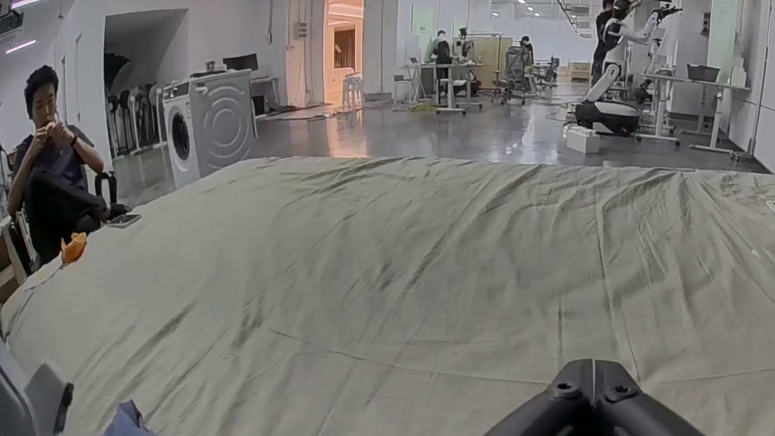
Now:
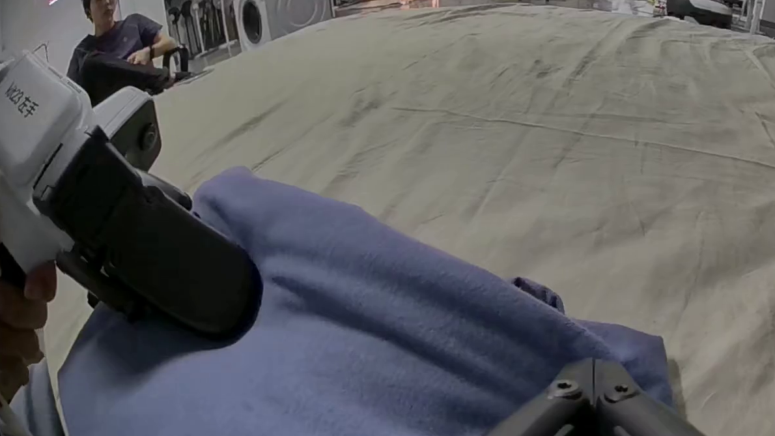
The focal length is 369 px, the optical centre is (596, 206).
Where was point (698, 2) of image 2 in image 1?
[604, 107]
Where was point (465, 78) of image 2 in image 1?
[325, 292]
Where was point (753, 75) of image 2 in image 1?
[586, 247]
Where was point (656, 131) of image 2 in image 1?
[453, 357]
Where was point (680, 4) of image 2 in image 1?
[588, 111]
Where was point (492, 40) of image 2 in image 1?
[360, 228]
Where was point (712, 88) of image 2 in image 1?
[530, 283]
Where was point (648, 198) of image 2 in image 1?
[423, 433]
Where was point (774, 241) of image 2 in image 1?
out of view
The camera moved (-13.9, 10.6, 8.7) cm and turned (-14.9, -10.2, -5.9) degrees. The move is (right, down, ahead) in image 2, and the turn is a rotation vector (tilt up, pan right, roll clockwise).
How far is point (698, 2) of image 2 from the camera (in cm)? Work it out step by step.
In image 1: (604, 107)
Lens distortion: too large to triangulate
Estimated depth ≈ 340.5 cm
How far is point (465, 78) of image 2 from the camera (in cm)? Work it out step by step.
In image 1: (325, 292)
Lens distortion: too large to triangulate
Estimated depth ≈ 37.0 cm
